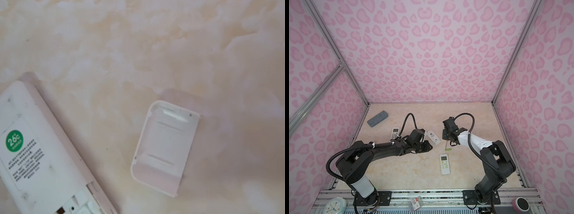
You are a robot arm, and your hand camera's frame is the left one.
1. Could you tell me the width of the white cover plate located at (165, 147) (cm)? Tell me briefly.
Probably around 3.7 cm.
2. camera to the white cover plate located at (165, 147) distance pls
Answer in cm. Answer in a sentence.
It's 15.9 cm away.
